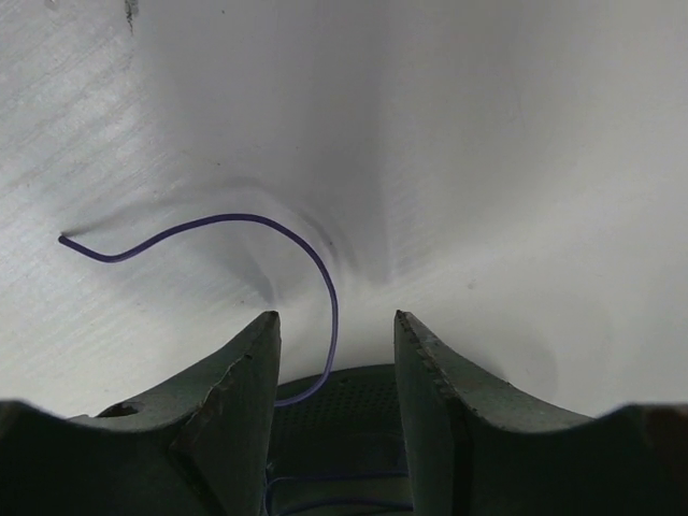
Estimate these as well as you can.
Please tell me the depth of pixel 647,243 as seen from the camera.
In camera coordinates, pixel 647,243 has a depth of 0.179 metres.
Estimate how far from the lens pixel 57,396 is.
From the lens, pixel 57,396 is about 0.163 metres away.
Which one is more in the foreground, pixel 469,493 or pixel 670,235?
Looking at pixel 469,493 and pixel 670,235, what sits nearer the lens is pixel 469,493.
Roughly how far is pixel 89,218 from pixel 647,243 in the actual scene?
The estimated distance from pixel 647,243 to pixel 89,218 is 0.192 metres.
